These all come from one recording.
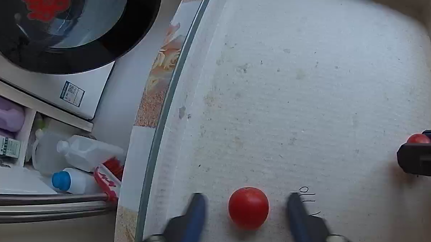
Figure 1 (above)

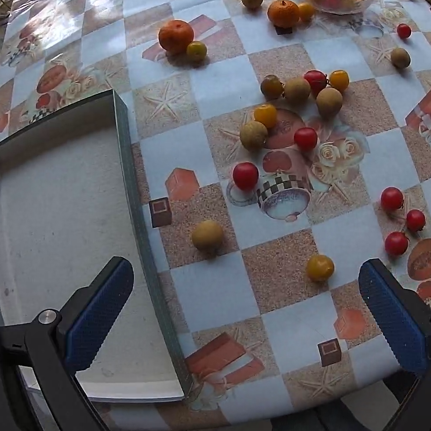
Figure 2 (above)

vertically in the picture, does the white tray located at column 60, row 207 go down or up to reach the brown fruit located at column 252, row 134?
up

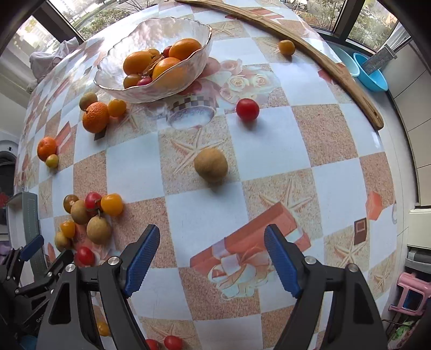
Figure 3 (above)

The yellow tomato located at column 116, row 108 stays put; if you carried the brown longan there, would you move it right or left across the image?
left

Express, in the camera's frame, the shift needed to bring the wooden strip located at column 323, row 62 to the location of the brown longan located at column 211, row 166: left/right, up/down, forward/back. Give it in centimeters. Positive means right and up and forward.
(-13.7, -13.6, -0.7)

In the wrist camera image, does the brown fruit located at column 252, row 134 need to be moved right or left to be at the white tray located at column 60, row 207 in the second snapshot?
left

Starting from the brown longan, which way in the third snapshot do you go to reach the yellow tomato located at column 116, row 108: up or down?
up

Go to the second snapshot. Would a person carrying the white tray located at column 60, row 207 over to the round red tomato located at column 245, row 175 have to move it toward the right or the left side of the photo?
right

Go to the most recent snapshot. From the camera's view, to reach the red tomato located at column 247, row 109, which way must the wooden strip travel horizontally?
left

